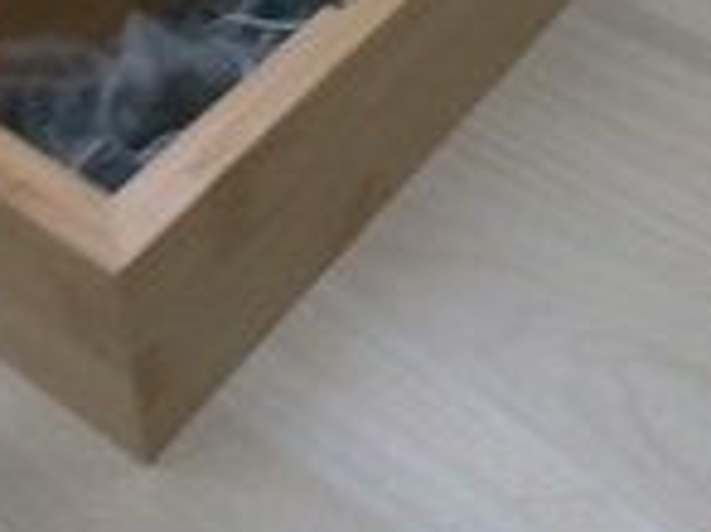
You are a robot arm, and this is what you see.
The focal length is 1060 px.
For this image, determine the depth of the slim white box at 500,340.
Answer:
I can't spot any slim white box.
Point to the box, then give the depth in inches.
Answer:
210,302, 8.5 inches
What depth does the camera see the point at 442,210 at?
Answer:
About 11.3 inches
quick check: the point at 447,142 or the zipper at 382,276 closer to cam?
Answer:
I can't find the zipper in this picture.
